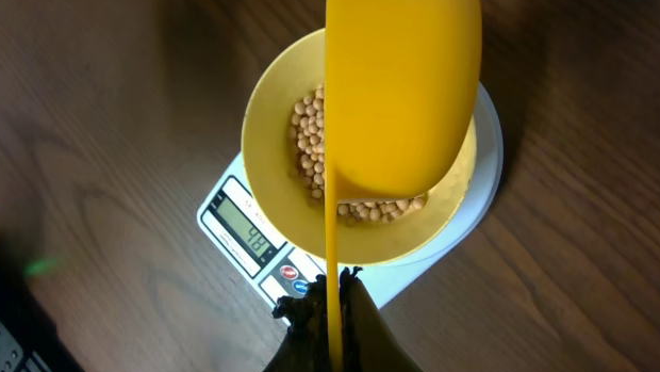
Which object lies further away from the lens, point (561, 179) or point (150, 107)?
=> Point (150, 107)
